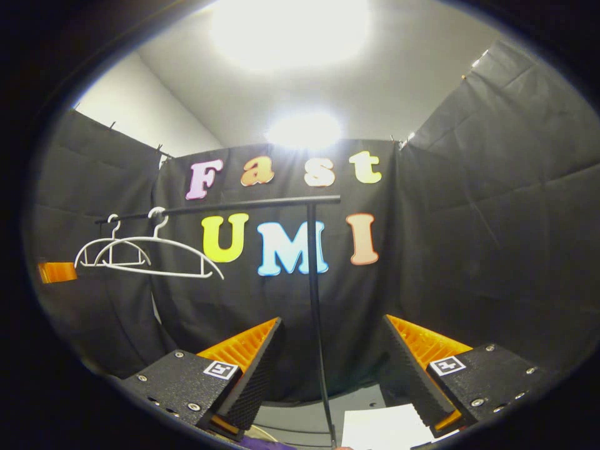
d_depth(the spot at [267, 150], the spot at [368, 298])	0.359 meters
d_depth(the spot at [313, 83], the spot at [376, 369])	0.902 meters
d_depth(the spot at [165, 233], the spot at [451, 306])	0.640 meters
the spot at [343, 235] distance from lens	1.078 meters
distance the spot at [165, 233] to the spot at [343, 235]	1.199 meters
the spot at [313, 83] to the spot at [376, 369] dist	3.146 meters
